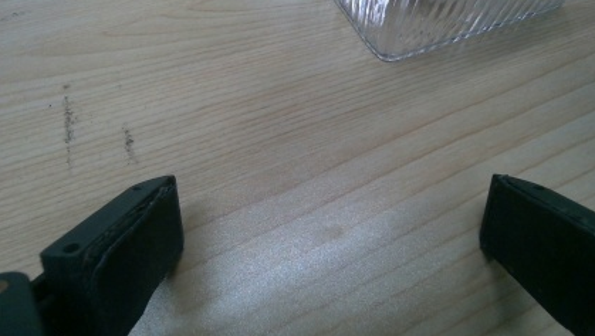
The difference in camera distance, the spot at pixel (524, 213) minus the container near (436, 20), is -0.052 m.
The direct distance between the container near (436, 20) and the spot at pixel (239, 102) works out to 0.088 m.
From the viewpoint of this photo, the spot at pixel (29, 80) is 0.130 m away.
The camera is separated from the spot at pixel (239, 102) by 0.127 m.
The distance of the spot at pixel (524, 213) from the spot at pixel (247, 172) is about 0.084 m.
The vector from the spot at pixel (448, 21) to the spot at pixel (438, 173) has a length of 0.066 m.
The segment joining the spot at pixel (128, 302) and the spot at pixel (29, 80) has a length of 0.121 m.
